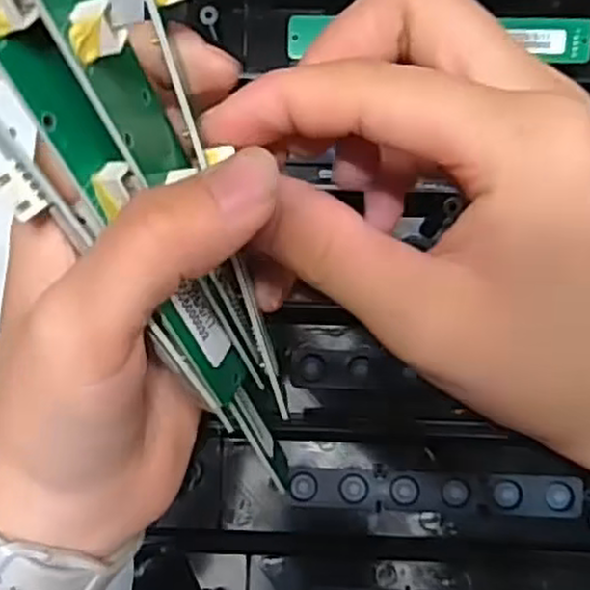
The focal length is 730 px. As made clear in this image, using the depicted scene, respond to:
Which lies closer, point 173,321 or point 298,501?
point 173,321

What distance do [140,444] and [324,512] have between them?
14.6 cm

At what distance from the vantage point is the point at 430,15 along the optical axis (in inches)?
7.04

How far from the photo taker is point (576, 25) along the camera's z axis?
35.6 cm

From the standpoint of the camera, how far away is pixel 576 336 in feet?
0.543

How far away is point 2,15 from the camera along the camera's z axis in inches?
5.30

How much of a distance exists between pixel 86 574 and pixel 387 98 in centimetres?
13.9

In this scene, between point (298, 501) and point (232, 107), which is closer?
point (232, 107)

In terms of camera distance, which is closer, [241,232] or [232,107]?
[241,232]

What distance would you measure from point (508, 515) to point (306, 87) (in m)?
0.216

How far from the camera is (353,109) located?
0.555 ft

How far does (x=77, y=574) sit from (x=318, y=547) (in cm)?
14.4

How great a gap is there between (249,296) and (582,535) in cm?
20.0

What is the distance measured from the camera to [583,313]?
165mm

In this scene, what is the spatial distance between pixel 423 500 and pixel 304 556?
0.057 meters

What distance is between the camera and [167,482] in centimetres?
20.0

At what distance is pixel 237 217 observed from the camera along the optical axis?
154 millimetres

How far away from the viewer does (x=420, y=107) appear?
0.538 feet

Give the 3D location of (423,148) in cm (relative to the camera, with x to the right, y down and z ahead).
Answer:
(2.8, -3.1, 16.6)

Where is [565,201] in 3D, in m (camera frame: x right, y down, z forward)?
(0.056, -0.019, 0.157)

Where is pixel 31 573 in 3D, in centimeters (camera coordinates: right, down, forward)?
(-6.6, 7.0, 17.6)

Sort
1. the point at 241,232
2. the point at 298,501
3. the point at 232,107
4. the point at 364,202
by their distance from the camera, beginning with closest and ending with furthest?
the point at 241,232
the point at 232,107
the point at 364,202
the point at 298,501

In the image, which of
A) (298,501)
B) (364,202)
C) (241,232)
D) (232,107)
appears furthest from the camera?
(298,501)
